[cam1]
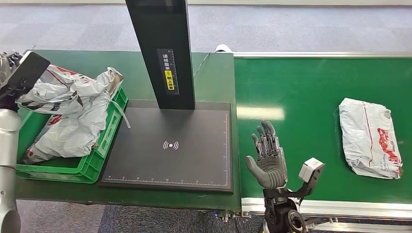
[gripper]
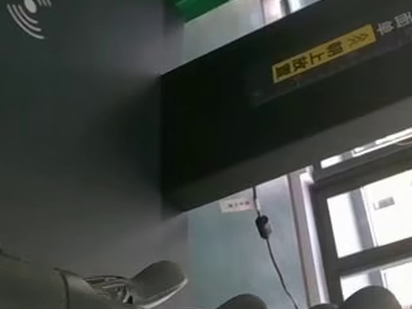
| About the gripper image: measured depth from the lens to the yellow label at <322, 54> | 46.8 centimeters. |
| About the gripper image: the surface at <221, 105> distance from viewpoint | 50.4 centimeters. |
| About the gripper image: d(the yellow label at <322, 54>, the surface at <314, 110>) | 5.6 centimeters. |
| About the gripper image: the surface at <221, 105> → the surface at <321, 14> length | 11.8 centimeters. |
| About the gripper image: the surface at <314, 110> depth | 44.4 centimeters. |
